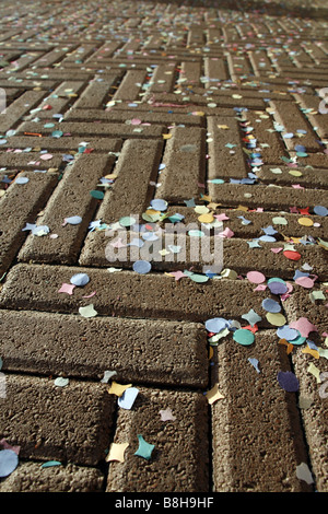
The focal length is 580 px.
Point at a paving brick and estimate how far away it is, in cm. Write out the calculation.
Position in the image: (255, 420)
Endpoints: (256, 335), (262, 491)
Size in pixels = √((262 − 256)² + (491 − 335)²) = 156 px
Actual size ≈ 11.0 cm
Distance from the camera = focal length × actual size ÷ size in pixels = 580 × 11.0 ÷ 156 = 40.9 cm
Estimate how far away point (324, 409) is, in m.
0.42
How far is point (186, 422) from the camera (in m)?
0.41
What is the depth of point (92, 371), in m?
0.44
